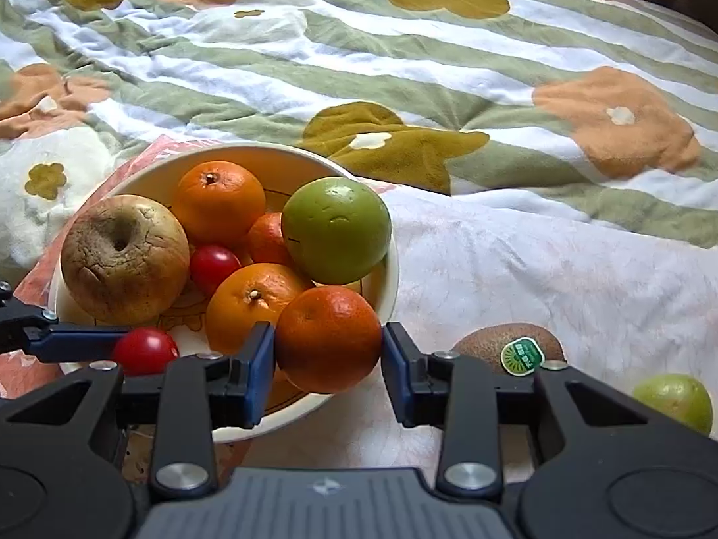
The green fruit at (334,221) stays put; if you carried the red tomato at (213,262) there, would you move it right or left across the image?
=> right
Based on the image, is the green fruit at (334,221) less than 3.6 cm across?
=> nope
